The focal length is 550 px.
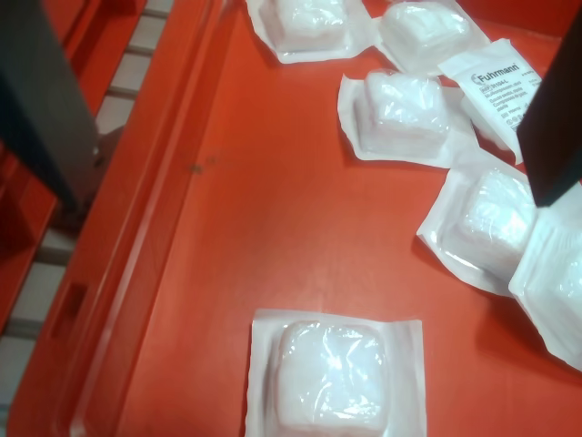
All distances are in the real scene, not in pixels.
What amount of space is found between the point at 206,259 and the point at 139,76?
0.140m

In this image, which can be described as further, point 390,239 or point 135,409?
point 390,239

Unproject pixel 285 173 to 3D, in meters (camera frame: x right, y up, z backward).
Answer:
(-0.003, 0.023, -0.331)

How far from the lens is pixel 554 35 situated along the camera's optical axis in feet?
1.441

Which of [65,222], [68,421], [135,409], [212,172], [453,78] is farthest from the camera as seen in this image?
[453,78]

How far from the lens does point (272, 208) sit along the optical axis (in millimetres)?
316

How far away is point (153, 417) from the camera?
0.816 ft

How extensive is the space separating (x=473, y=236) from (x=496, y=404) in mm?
85

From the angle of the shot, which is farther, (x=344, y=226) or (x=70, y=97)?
(x=344, y=226)

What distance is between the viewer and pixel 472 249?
30.4 cm

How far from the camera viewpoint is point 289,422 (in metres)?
0.234

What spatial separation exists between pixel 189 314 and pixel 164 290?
1.8cm

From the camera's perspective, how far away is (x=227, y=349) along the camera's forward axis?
0.884 feet

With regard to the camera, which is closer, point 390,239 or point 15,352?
point 15,352

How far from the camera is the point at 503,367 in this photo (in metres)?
0.284

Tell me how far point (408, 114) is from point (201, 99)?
0.404 ft

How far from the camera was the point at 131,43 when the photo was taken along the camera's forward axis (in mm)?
374

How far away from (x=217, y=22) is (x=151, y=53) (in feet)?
0.257

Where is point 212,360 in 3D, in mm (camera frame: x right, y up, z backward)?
(-38, -71, -266)

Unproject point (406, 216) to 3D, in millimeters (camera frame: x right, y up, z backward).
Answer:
(68, -2, -326)

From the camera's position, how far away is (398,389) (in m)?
0.265

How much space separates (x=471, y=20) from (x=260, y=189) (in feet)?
0.703

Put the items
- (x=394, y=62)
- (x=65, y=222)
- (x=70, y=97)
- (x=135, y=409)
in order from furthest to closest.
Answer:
(x=394, y=62) > (x=65, y=222) > (x=135, y=409) > (x=70, y=97)
